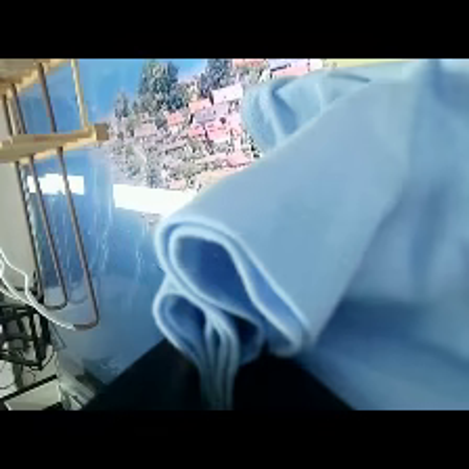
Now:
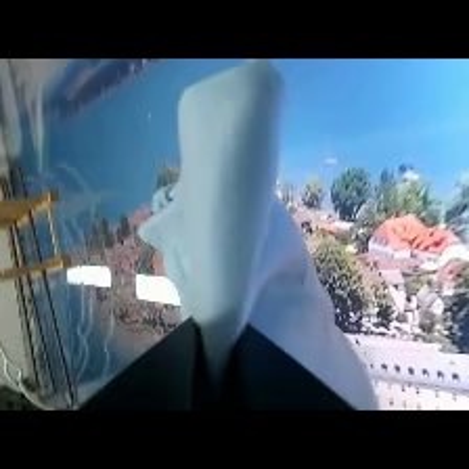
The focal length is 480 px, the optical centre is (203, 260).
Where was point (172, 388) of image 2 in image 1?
on the gripper
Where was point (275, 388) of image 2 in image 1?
on the gripper
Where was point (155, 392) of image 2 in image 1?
on the gripper
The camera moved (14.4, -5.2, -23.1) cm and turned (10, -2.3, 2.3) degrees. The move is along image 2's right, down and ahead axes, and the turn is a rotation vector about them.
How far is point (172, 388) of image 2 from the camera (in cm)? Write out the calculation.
In image 1: it moves with the camera, so can't triangulate
Depth by eye ~ 10.7 cm
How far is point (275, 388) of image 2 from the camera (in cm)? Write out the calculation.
In image 1: it moves with the camera, so can't triangulate
Depth by eye ~ 10.7 cm
